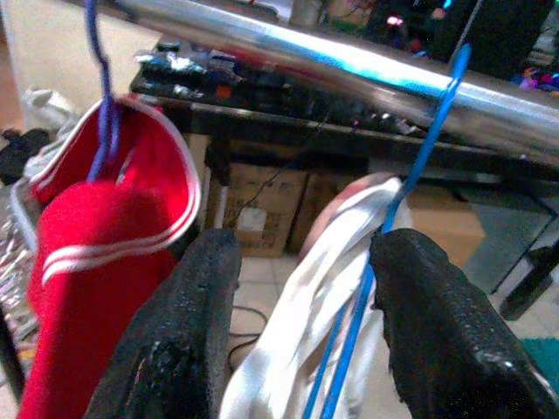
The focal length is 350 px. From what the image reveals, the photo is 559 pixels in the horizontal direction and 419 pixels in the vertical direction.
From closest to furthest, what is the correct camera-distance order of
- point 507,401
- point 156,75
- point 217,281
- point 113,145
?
point 507,401 < point 217,281 < point 113,145 < point 156,75

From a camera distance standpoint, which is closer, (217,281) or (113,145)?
(217,281)

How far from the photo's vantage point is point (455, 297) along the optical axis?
67mm

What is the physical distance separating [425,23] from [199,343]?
3.557 ft

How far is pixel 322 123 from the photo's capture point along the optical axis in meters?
0.78

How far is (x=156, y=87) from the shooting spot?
754 mm

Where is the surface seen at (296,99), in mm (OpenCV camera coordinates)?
(45, -257, 856)

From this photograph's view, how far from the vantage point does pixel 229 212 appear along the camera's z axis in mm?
1233

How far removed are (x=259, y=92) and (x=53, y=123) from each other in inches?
31.09

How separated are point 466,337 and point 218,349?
0.05 meters

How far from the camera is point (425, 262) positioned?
78 mm

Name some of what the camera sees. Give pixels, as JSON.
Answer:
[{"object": "blue hanger", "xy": [420, 166]}]

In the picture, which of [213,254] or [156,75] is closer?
[213,254]

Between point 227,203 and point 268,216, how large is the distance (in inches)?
6.17

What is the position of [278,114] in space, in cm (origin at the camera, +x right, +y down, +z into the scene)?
(0.0, -19.9, 76.9)

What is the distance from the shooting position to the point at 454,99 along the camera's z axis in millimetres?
142

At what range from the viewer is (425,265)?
0.254 feet

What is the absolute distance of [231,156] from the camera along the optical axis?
1.09 metres
